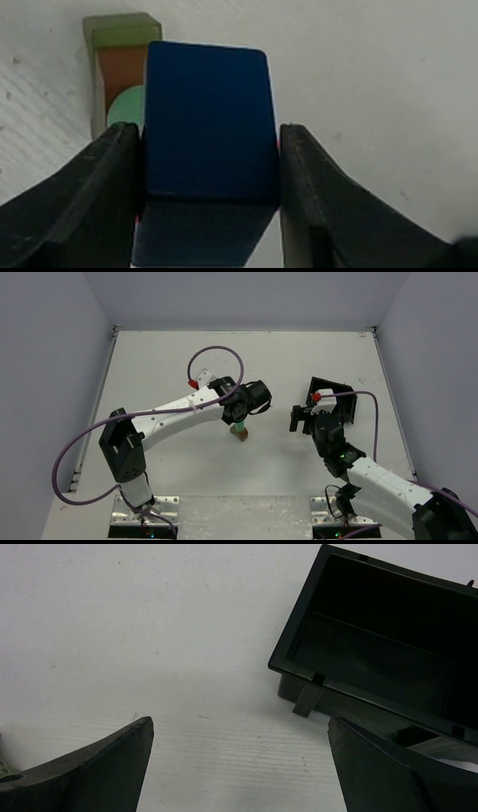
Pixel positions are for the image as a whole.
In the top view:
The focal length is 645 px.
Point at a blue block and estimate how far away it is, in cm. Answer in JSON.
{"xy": [210, 125], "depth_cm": 14.3}
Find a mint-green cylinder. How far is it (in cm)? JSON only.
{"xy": [127, 104], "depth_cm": 24.1}
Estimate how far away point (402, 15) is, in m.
0.348
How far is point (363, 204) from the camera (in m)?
0.095
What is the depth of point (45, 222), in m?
0.089
